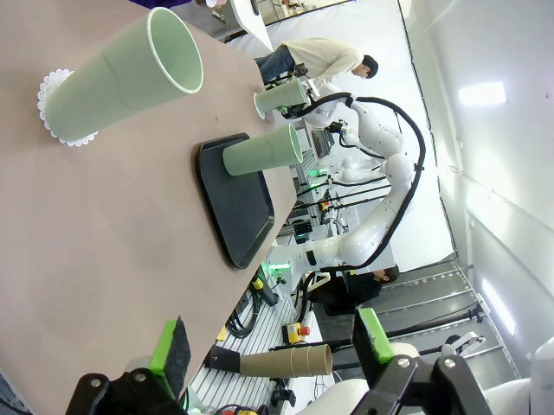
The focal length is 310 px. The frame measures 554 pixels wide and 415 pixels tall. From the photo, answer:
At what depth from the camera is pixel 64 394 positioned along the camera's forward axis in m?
0.206

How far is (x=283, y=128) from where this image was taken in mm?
613

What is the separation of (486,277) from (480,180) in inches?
54.35

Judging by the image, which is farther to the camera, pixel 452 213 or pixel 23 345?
pixel 452 213

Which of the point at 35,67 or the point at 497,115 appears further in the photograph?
the point at 497,115

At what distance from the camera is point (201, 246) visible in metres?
0.510

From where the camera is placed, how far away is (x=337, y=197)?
2.954m

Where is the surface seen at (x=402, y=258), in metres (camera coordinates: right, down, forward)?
(1.727, 0.634, 3.993)

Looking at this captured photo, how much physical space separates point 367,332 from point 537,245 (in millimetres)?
3516

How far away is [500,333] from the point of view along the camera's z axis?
3.221 m

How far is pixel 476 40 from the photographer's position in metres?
2.519

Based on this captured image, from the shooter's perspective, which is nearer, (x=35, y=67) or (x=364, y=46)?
(x=35, y=67)

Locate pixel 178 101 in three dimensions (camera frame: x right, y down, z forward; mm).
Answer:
(-177, -200, 529)

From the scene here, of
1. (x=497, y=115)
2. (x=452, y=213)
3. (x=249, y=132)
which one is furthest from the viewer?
(x=452, y=213)

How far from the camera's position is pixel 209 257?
52.6cm

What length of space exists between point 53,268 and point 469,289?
16.241ft

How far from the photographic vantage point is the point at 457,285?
407.2 centimetres

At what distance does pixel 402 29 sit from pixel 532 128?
192.4 cm

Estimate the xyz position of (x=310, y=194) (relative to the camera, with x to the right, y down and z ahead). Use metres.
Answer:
(0.331, -0.167, 2.992)

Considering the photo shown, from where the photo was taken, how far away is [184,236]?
18.56 inches

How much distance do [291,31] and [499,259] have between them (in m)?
3.772

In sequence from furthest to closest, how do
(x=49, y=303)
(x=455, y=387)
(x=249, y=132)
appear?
(x=249, y=132), (x=49, y=303), (x=455, y=387)

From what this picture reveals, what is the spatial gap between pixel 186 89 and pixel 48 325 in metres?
0.245
